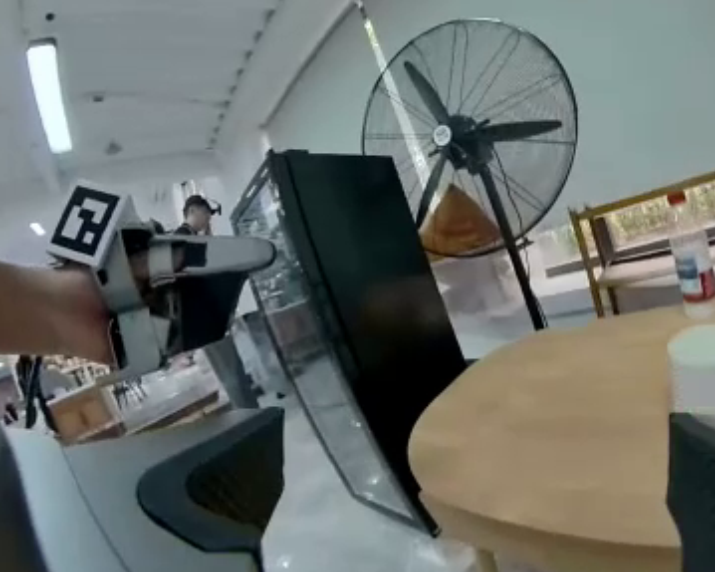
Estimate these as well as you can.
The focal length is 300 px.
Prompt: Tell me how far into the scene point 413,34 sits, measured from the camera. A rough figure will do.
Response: 141 cm

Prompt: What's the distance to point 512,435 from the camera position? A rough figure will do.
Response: 34 cm

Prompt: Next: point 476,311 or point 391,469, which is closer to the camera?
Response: Point 391,469

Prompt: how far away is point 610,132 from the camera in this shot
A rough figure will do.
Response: 82 cm

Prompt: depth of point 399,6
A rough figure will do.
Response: 142 cm

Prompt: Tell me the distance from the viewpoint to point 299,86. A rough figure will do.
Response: 240 cm

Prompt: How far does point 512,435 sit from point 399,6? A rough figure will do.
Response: 216 cm

